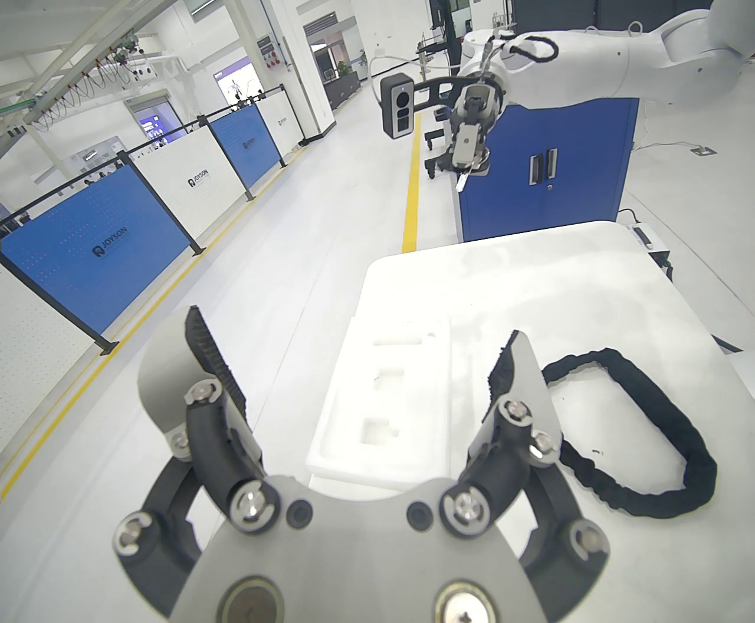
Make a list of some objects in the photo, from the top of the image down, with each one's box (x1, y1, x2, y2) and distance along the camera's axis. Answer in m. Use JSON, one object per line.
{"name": "wall display screen", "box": [214, 57, 264, 104], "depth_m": 5.346}
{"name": "white partition panel", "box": [256, 91, 304, 155], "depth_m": 4.813}
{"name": "blue metal cabinet", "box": [459, 99, 638, 241], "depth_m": 1.021}
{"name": "blue partition panel", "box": [211, 106, 281, 188], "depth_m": 4.074}
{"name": "wall display screen", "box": [139, 115, 175, 143], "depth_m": 5.249}
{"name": "white partition panel", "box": [134, 127, 245, 238], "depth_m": 3.238}
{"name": "blue partition panel", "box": [2, 166, 189, 333], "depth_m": 2.271}
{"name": "white foam tray", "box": [307, 317, 451, 490], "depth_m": 0.426}

